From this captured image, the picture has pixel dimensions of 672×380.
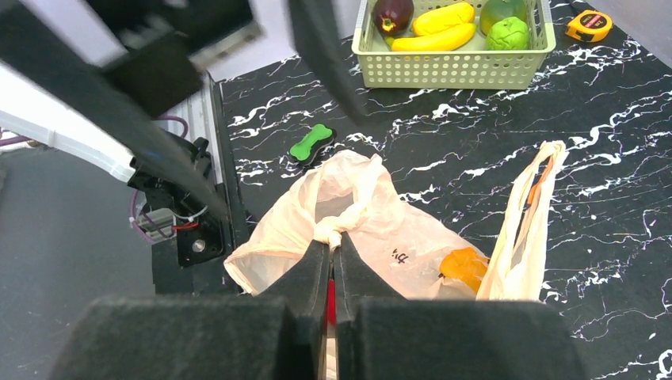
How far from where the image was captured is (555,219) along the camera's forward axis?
1.471 feet

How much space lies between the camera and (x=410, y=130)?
555 mm

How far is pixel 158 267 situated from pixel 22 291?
225 millimetres

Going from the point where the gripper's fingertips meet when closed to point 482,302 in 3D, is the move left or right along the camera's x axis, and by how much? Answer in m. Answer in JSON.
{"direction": "right", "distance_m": 0.016}

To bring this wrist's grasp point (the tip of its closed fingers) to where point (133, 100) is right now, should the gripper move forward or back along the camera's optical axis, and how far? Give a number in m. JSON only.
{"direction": "forward", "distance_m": 0.029}

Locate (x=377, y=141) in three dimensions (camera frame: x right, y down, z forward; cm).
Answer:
(6.6, -8.4, 55.5)

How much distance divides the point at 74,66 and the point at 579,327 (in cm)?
49.6

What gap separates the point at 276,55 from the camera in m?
0.699

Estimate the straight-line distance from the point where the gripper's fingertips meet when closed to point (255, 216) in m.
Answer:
0.394

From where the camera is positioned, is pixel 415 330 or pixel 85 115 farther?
pixel 85 115

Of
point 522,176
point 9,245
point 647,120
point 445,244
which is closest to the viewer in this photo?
point 522,176

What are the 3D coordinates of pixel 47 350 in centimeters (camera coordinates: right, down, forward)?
(-40.0, 21.8, 47.1)

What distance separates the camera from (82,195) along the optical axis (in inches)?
23.61

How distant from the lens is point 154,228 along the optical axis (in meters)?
0.521

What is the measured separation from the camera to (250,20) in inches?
8.05

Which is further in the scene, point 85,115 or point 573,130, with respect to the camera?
point 573,130

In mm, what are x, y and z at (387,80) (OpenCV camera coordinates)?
(87, -193, 584)

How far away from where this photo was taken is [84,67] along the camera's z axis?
0.133 metres

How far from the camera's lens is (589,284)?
0.405 m

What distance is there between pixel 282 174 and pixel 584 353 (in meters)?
0.451

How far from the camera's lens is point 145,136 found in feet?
0.499

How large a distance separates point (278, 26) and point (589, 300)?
0.661 m

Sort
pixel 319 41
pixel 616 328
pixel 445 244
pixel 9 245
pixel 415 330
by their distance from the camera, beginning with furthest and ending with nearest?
pixel 9 245, pixel 616 328, pixel 445 244, pixel 319 41, pixel 415 330

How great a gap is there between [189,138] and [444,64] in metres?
0.462

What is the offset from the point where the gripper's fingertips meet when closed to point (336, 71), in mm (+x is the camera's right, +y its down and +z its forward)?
(2, -83, 32)

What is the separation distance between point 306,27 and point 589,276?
1.429 ft

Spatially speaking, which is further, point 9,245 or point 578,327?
point 9,245
